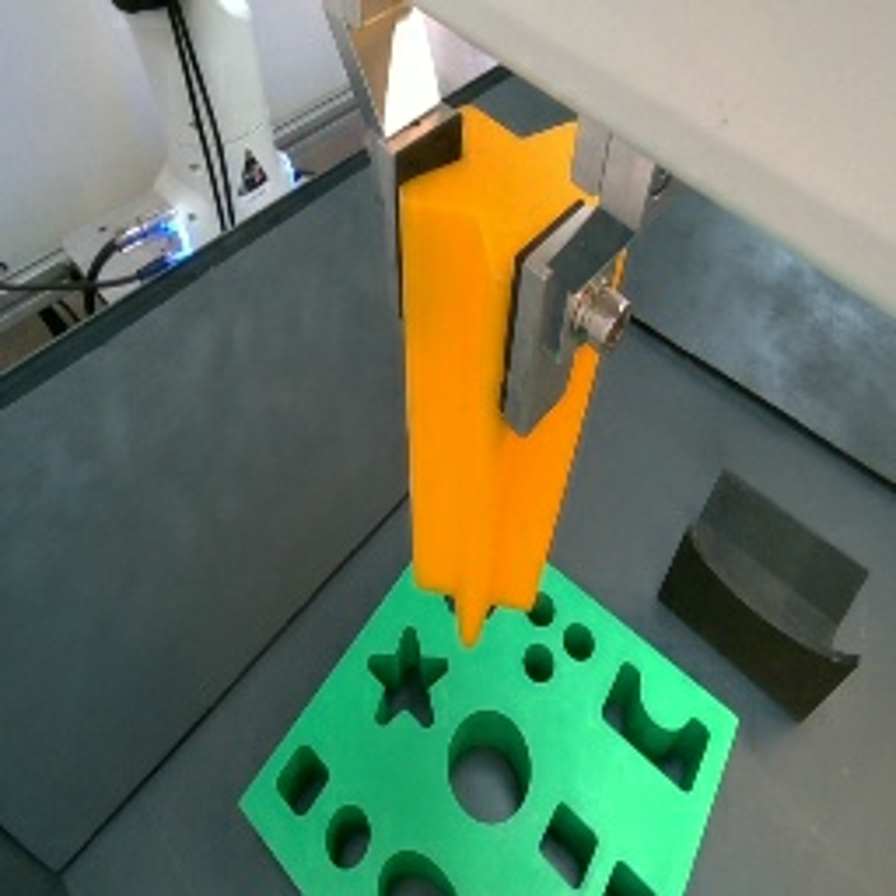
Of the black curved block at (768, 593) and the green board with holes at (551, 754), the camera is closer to the green board with holes.
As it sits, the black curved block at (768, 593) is 6 centimetres tall.
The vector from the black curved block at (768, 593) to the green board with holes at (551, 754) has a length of 23 centimetres.
